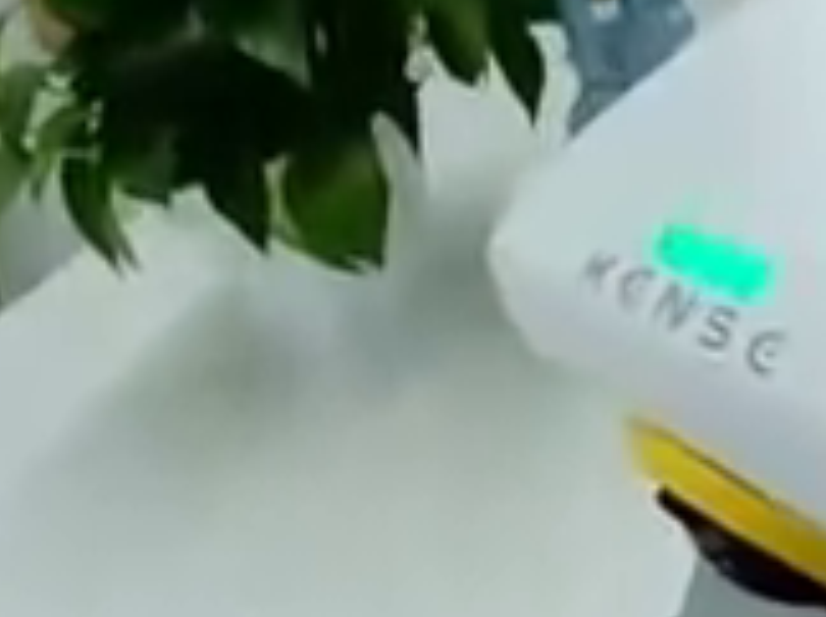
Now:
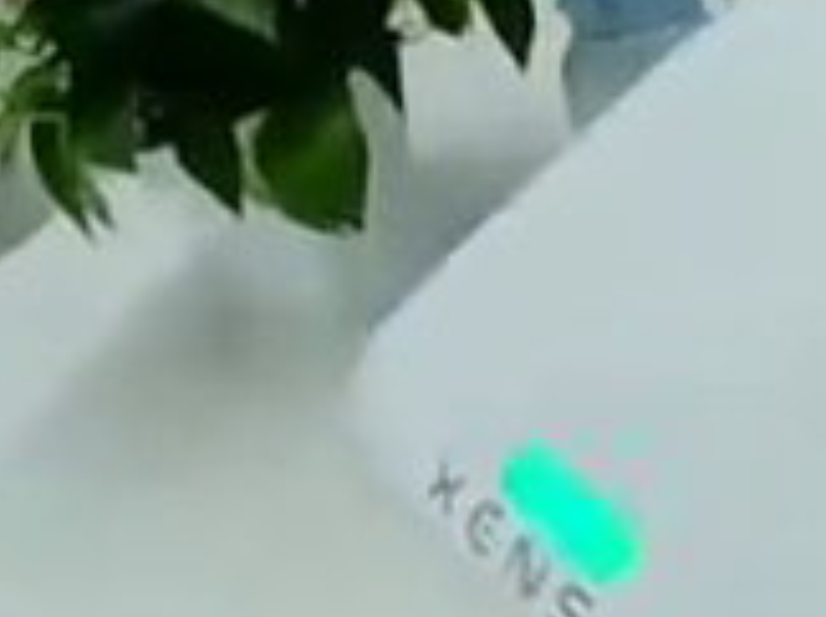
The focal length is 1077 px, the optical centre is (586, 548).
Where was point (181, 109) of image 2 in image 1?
[213, 147]
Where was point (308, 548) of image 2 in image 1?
[331, 563]
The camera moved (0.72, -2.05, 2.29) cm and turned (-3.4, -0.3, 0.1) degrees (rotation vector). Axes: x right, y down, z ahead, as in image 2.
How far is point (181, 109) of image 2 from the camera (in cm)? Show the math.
Same point in image 1: (213, 147)
Lens distortion: too large to triangulate
Depth by eye ~ 46.1 cm
